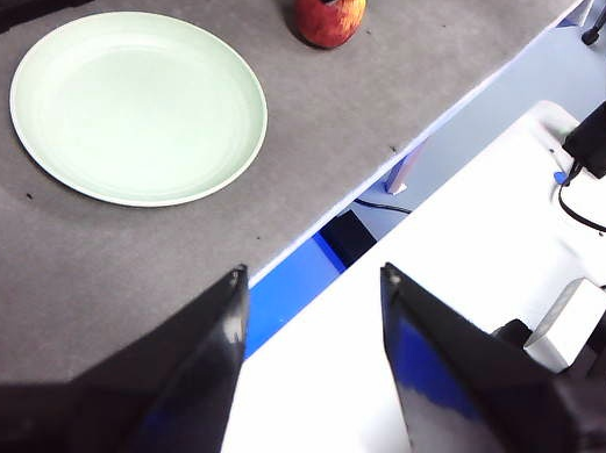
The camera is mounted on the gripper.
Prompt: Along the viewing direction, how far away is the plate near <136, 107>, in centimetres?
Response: 45.0 cm

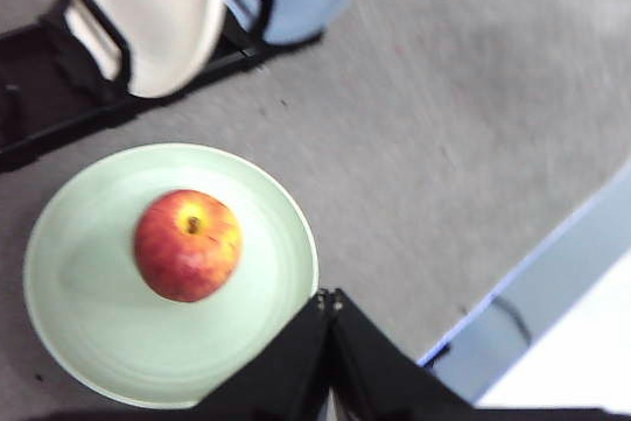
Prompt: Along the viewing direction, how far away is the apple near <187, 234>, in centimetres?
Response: 34.5 cm

